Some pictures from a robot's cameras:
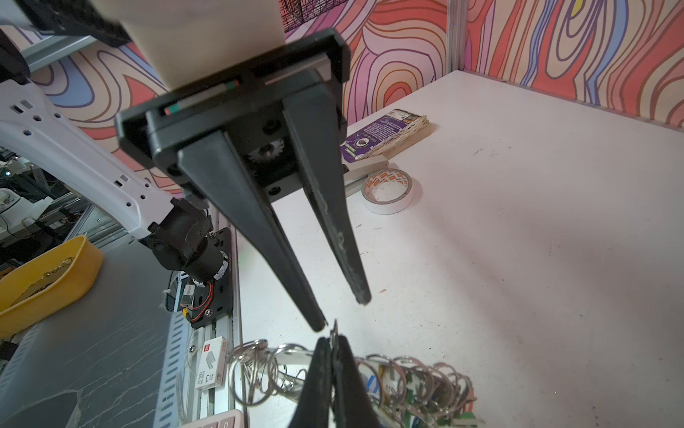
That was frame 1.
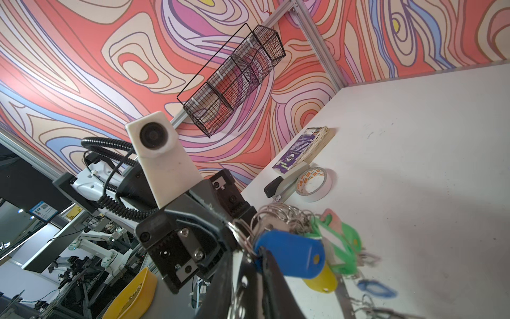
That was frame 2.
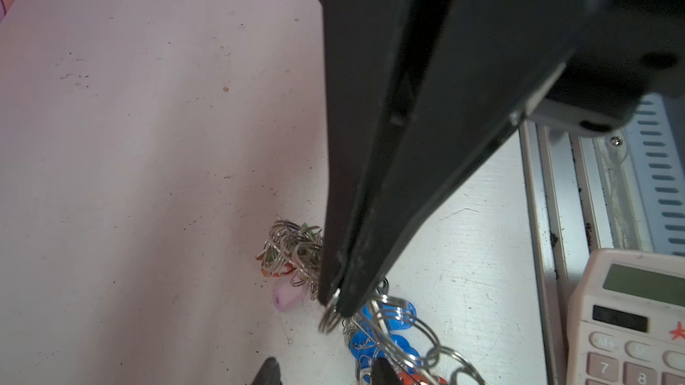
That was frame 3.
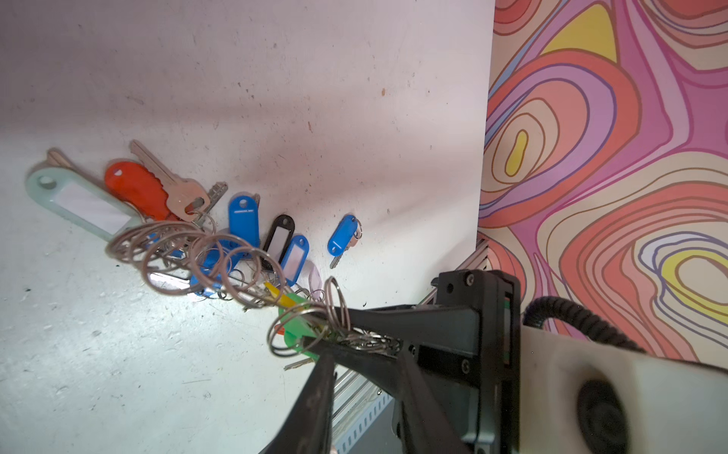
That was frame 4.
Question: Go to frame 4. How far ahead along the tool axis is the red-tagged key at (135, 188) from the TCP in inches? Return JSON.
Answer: {"value_in": 3.5}

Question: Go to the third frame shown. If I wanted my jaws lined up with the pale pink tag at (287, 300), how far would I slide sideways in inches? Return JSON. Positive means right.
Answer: {"right_in": -1.2}

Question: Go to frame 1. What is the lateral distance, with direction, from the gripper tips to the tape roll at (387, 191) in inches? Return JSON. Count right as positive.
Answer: {"right_in": 4.4}

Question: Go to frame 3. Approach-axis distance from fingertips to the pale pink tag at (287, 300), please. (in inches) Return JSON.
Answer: {"value_in": 5.4}

